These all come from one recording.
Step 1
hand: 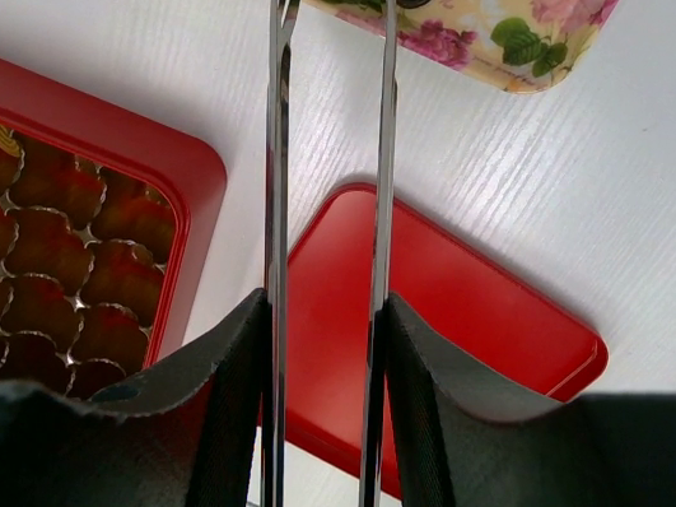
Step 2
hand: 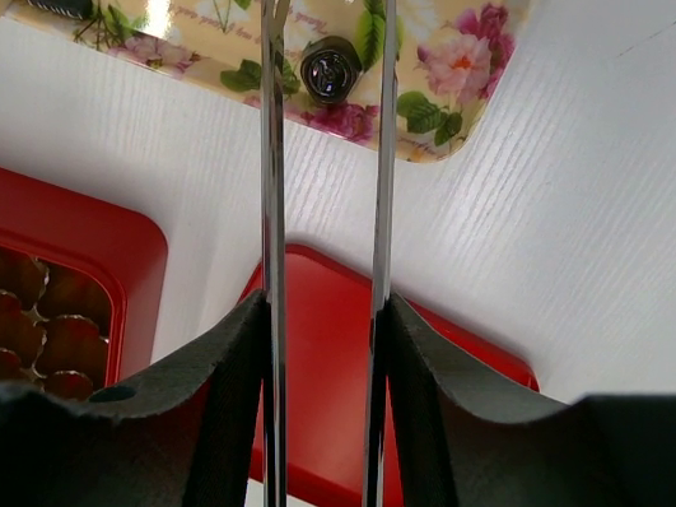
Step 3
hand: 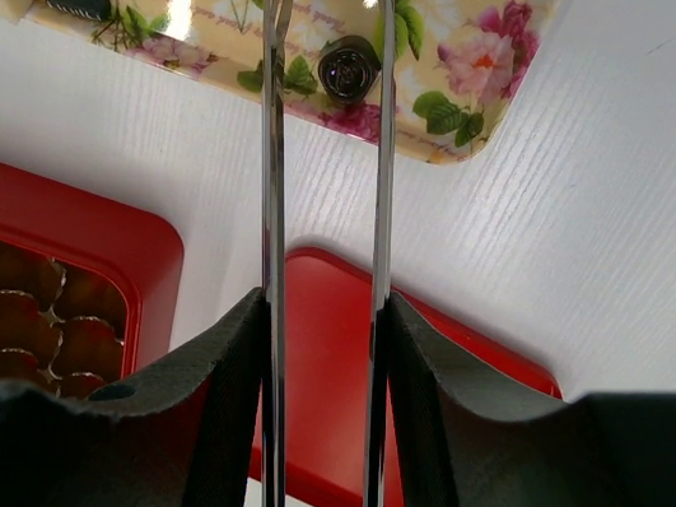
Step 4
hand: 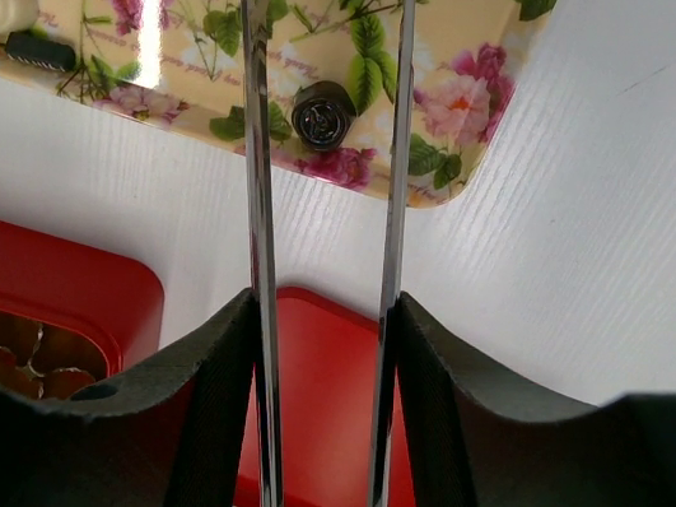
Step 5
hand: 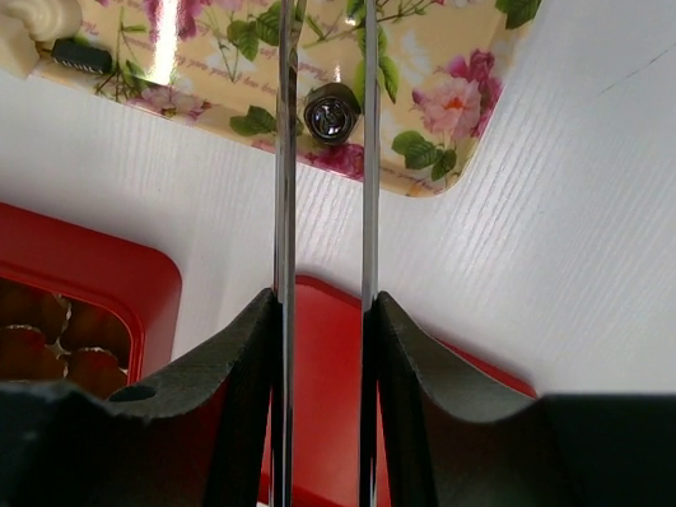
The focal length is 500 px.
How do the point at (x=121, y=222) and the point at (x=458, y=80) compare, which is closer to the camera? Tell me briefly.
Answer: Pretty sure it's the point at (x=458, y=80).
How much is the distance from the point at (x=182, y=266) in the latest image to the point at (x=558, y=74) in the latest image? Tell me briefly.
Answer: approx 227 mm
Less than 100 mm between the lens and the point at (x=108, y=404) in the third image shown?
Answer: yes
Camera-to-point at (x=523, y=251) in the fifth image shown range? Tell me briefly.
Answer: About 271 mm.
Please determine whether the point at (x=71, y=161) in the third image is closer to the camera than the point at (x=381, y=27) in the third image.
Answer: no
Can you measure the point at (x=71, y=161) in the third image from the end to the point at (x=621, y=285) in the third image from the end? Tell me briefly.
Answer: 300 mm
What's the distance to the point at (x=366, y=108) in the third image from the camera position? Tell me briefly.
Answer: Close to 230 mm.
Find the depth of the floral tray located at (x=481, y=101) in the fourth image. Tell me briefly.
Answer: Around 207 mm.
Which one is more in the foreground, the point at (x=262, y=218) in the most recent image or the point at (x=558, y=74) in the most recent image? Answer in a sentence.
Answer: The point at (x=558, y=74) in the most recent image is nearer.
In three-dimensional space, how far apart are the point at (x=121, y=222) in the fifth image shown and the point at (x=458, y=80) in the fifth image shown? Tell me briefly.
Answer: Estimated: 202 mm.
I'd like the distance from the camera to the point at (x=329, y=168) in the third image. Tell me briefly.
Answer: Maybe 250 mm.
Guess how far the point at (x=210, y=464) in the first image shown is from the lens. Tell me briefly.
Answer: Maybe 76 mm.
